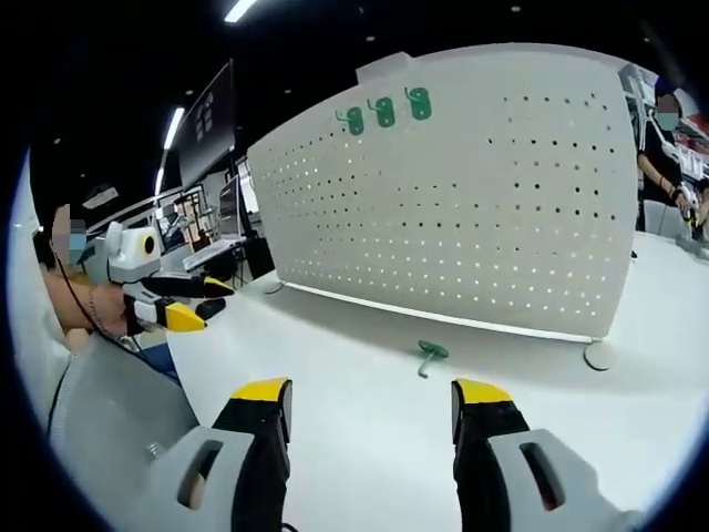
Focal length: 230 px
- How long would a straight line from the spot at pixel [363, 181] to the spot at pixel [309, 287] be in inches? Format: JSON
- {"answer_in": 11.8}
- Is the spot at pixel [527, 239] set back farther from the camera than the spot at pixel [363, 181]? Format: JSON
- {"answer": false}
- What's the distance between the spot at pixel [221, 362] and the spot at pixel [349, 130] in inches? Format: JSON
- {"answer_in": 17.1}
- Please identify which of the spot at pixel [349, 130] and the spot at pixel [429, 104] is nearest the camera. Format: JSON
- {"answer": "spot at pixel [429, 104]"}
- The spot at pixel [411, 416]: less than 4 in from camera? Format: JSON
- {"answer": false}
- What's the depth to the spot at pixel [309, 287] in inches? Format: JSON
- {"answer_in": 21.2}
- How far is the spot at pixel [221, 362] from where the picture was taken in inches? Format: JSON
- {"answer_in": 12.9}
